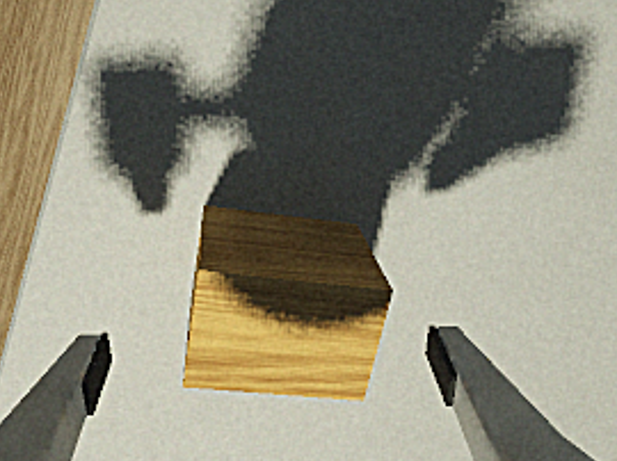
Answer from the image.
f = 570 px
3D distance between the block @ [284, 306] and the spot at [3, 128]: 98.2 centimeters
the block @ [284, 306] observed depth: 17.2 centimeters
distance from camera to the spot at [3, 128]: 96.8 centimeters
